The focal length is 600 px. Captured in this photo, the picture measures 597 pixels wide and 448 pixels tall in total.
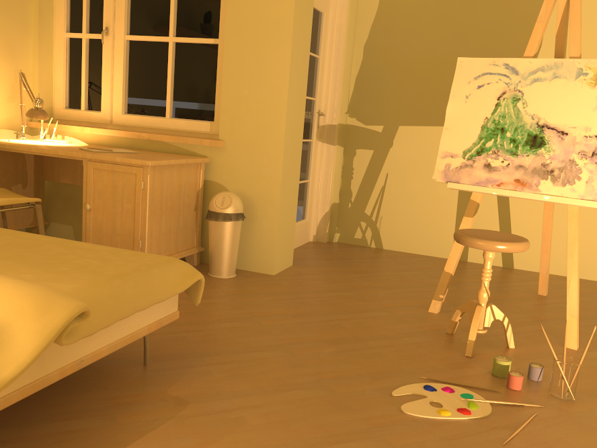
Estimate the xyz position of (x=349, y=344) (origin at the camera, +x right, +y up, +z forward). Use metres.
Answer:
(0.24, -0.56, 2.78)

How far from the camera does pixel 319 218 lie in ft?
16.8

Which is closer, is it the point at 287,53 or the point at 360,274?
the point at 287,53

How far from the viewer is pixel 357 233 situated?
16.9ft

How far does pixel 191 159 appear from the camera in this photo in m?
3.72

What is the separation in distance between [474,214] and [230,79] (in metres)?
1.75

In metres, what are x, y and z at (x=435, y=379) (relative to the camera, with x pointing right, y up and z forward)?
(0.57, -0.64, 2.44)

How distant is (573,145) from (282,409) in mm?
2002

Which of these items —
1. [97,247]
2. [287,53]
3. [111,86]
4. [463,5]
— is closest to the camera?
[97,247]

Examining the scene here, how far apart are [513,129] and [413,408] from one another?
1.71 m

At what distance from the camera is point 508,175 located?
3152 mm

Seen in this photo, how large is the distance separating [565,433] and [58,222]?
146 inches

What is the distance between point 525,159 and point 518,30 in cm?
184

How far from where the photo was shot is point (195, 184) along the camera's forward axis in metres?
3.89

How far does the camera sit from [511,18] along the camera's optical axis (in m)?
4.50

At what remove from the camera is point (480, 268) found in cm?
462

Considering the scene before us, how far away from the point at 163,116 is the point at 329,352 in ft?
7.65

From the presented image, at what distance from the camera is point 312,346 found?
2712 millimetres

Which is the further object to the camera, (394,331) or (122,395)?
(394,331)

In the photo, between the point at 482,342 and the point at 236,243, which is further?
the point at 236,243

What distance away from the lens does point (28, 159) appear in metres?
4.23

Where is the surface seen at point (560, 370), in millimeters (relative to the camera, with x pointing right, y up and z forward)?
(1037, -582, 2336)

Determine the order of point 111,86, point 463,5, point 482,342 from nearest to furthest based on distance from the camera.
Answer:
point 482,342 < point 111,86 < point 463,5
